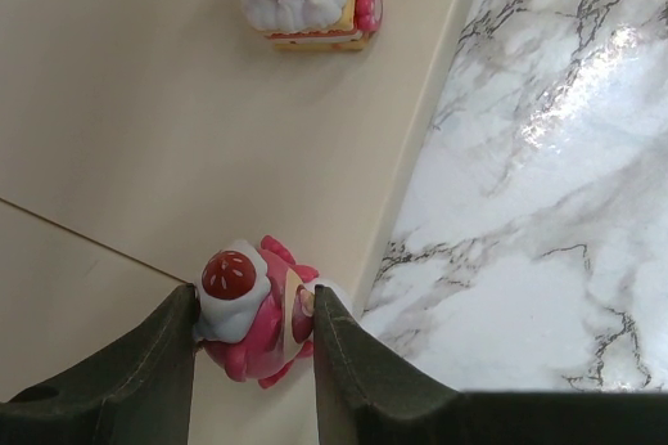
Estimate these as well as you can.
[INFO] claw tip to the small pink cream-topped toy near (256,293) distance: 0.022 metres
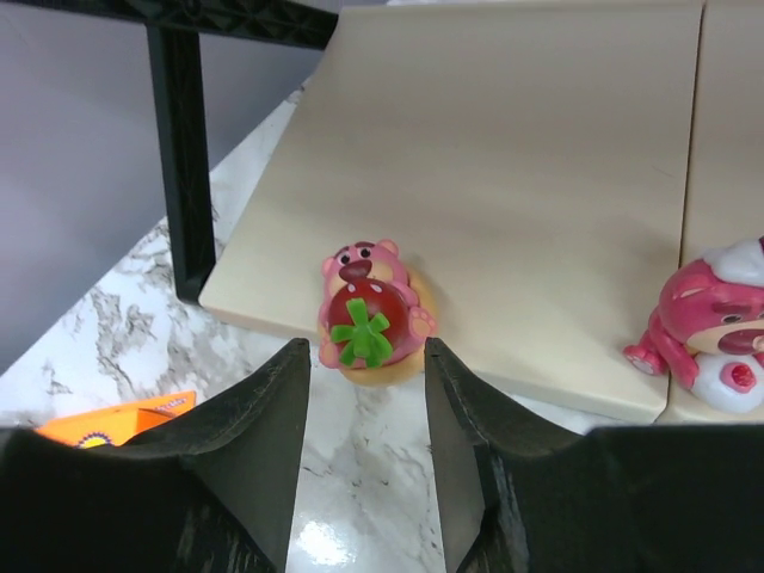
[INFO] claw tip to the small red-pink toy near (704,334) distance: 0.107 metres
